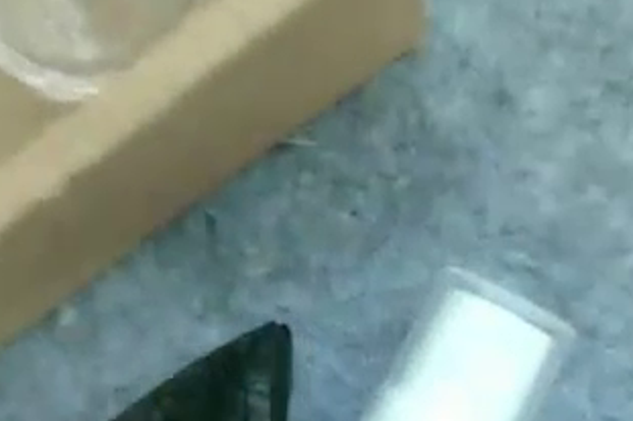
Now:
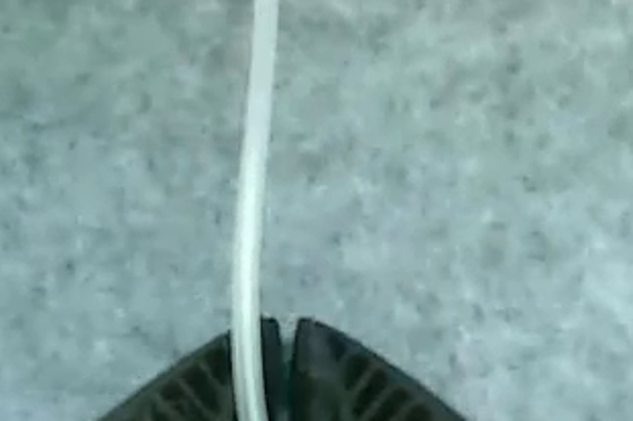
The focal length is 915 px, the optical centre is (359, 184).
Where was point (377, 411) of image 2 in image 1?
on the gripper
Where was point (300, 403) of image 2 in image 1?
on the gripper
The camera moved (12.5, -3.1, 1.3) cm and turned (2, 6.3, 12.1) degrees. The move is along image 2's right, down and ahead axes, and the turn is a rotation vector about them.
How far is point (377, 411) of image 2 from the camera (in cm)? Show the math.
In image 1: it moves with the camera, so can't triangulate
Depth by eye: about 10.5 cm
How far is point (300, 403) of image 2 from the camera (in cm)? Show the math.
In image 1: it moves with the camera, so can't triangulate
Depth by eye: about 11.6 cm
